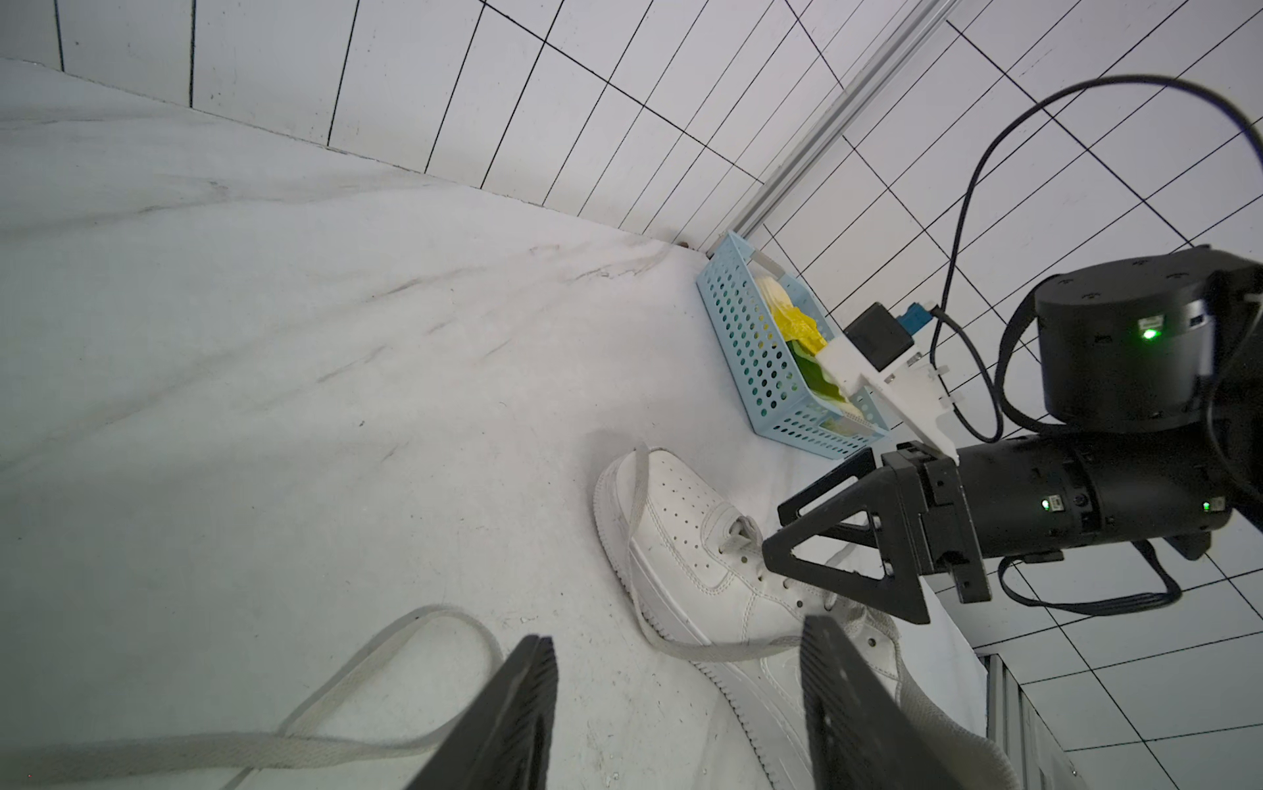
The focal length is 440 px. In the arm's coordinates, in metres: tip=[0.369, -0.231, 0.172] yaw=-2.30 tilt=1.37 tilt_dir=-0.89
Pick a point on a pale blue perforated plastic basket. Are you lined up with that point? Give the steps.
Pale blue perforated plastic basket: at (791, 415)
Spot straight below the gripper: (417, 775)
Offset right in the image ≈ 0.264 m
Offset up in the image ≈ 0.311 m
Image right, in the arm's axes = (cos(yaw), sin(yaw)) = (cos(-2.30), sin(-2.30)) = (-0.666, -0.746)
Image up, in the arm's axes = (-sin(yaw), cos(yaw)) = (0.746, -0.666)
Move = offset right × image right + offset up × image up = 0.264 × (-0.666, -0.746) + 0.311 × (0.746, -0.666) = (0.056, -0.404) m
Target = tip + move = (0.369, -0.231) + (0.056, -0.404) = (0.425, -0.635) m
Length of the move = √(0.056² + (-0.404)²) = 0.408 m
Lined up (within 0.02 m)? 0.408 ≥ 0.02, so no
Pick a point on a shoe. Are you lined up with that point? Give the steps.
Shoe: at (725, 613)
Spot straight below the gripper: (417, 775)
Offset right in the image ≈ 0.130 m
Offset up in the image ≈ 0.076 m
Image right, in the arm's axes = (cos(yaw), sin(yaw)) = (cos(-2.30), sin(-2.30)) = (-0.666, -0.746)
Image up, in the arm's axes = (-sin(yaw), cos(yaw)) = (0.746, -0.666)
Move = offset right × image right + offset up × image up = 0.130 × (-0.666, -0.746) + 0.076 × (0.746, -0.666) = (-0.030, -0.148) m
Target = tip + move = (0.369, -0.231) + (-0.030, -0.148) = (0.339, -0.379) m
Length of the move = √((-0.030)² + (-0.148)²) = 0.151 m
Lined up (within 0.02 m)? 0.151 ≥ 0.02, so no
